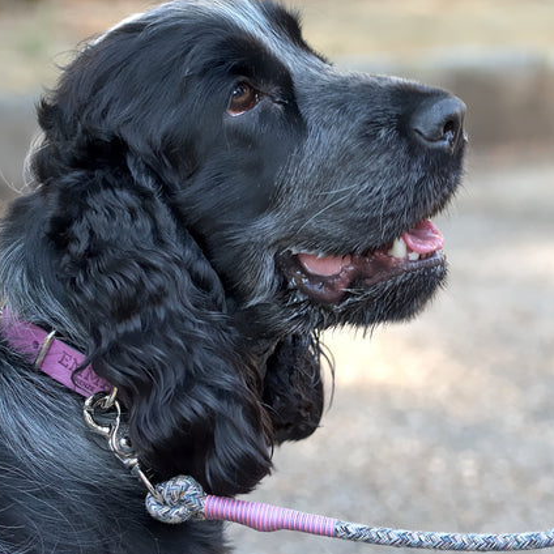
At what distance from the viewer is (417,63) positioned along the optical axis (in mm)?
9562

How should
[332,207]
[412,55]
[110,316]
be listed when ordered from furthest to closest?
1. [412,55]
2. [332,207]
3. [110,316]

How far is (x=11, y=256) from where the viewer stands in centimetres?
226

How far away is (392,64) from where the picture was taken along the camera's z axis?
947cm

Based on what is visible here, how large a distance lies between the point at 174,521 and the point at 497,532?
2.07 m

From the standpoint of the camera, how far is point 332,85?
8.72 ft

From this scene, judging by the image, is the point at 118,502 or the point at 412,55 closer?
the point at 118,502

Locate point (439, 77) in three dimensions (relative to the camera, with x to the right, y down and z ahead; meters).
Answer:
(1.22, -1.49, 9.50)

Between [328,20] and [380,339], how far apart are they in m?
5.69

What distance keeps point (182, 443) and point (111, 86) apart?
2.23 ft

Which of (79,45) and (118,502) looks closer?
(118,502)

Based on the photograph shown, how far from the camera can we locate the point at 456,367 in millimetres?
5455

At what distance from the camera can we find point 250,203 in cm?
244

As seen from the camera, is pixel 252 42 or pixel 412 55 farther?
pixel 412 55

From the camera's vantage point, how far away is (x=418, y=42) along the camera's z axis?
34.0ft

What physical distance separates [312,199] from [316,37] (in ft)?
25.8

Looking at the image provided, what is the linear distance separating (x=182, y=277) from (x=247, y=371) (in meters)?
0.25

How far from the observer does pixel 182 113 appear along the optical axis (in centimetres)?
236

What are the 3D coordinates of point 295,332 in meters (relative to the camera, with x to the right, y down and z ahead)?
(0.04, 0.11, 2.52)

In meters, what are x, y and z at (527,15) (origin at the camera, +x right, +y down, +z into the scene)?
(2.29, -2.39, 11.63)

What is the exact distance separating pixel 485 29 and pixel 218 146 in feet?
29.4

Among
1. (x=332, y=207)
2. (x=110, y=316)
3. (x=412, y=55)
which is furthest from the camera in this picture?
(x=412, y=55)

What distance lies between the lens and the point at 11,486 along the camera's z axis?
7.03 ft
